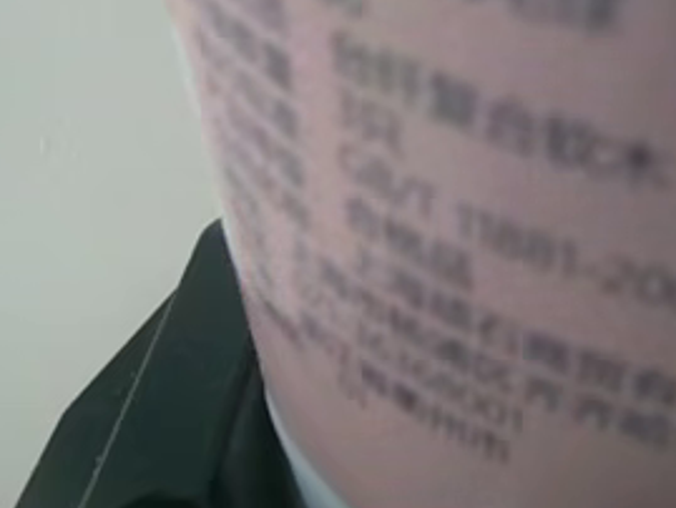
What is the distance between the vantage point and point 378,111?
0.049 m

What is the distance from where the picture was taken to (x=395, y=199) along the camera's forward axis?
0.169 feet

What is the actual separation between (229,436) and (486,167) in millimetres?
25

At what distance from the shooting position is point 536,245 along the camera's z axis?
1.92 inches

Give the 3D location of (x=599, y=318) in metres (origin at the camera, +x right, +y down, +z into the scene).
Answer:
(0.013, 0.003, 0.050)

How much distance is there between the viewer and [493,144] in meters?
0.047

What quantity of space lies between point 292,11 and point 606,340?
2.3 centimetres

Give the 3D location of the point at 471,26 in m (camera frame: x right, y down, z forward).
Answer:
(0.006, -0.010, 0.044)

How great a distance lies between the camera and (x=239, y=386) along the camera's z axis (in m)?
0.065

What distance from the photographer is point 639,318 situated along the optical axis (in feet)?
0.161

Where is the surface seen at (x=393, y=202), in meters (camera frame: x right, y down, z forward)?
(0.003, -0.003, 0.052)

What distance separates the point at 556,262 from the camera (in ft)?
0.160

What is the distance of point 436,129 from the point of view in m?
0.048

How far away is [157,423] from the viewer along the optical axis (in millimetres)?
64
